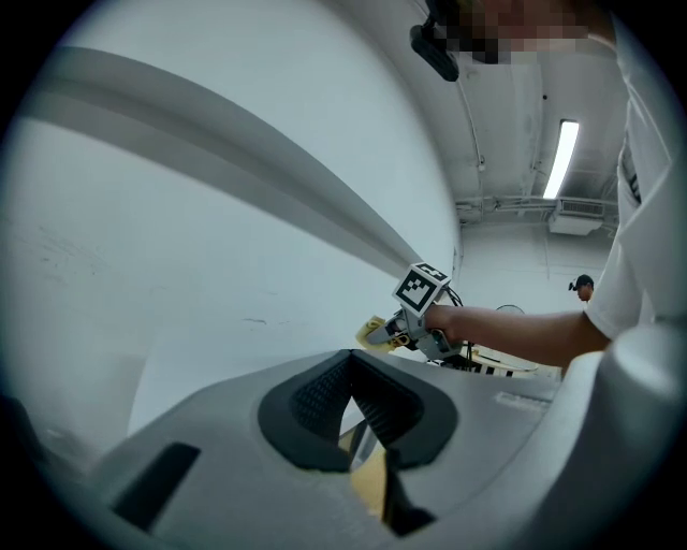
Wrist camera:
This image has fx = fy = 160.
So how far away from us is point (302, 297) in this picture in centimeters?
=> 59.9 cm
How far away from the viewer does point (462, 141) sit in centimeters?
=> 145.3 cm
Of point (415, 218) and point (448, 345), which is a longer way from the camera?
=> Point (415, 218)
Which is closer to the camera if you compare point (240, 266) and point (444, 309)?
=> Point (444, 309)
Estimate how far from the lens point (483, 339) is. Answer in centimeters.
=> 20.2 cm
